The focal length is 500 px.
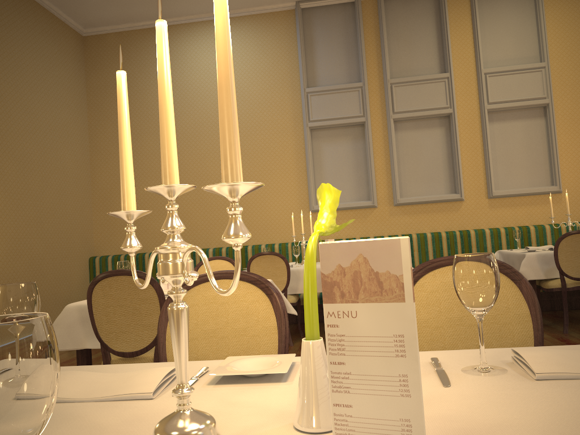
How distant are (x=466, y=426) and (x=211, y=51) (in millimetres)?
7428

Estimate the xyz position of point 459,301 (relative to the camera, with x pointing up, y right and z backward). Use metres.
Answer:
(-0.26, 0.52, -1.54)

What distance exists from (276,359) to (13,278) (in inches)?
221

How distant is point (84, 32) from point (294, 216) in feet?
14.1

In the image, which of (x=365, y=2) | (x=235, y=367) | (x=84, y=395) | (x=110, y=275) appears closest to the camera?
(x=84, y=395)

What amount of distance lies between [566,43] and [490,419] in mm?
7501

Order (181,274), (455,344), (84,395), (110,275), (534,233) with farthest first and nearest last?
(534,233)
(110,275)
(455,344)
(84,395)
(181,274)

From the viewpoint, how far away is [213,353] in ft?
5.28

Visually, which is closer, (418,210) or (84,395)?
(84,395)

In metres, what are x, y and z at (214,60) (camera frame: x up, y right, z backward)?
(2.33, -1.12, -7.45)

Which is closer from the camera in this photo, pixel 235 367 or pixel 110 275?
pixel 235 367

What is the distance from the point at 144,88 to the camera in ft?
24.8

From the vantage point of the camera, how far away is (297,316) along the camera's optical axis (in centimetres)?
632

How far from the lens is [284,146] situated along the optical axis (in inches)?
286

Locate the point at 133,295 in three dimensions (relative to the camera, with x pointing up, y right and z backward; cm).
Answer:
(-41, -83, -267)

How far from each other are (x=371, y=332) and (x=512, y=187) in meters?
6.97

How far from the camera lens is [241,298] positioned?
5.41ft

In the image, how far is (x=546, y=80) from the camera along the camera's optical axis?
680 centimetres

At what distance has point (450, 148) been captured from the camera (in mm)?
7034

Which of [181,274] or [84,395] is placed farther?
[84,395]

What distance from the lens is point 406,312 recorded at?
59cm

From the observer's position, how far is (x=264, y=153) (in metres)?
7.29

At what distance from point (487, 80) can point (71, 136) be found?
5.88m
